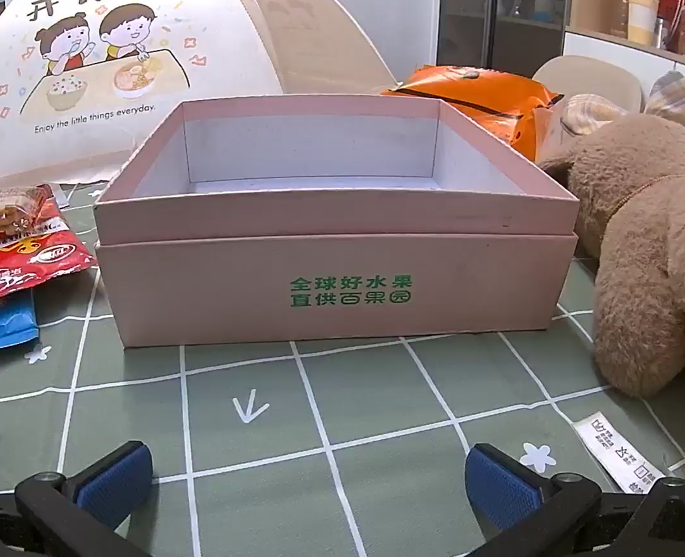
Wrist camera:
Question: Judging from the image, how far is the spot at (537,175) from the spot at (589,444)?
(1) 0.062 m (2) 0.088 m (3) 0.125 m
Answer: 3

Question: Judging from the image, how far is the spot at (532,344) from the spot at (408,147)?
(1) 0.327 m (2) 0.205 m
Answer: 2

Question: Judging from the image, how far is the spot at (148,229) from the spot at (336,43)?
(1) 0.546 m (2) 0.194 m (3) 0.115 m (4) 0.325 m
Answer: 1

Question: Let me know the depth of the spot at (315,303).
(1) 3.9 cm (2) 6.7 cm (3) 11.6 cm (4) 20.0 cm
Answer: 4

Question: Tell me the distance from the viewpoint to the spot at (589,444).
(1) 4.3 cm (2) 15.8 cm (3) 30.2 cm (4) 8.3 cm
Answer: 2

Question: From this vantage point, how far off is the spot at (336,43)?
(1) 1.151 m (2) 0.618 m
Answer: 2

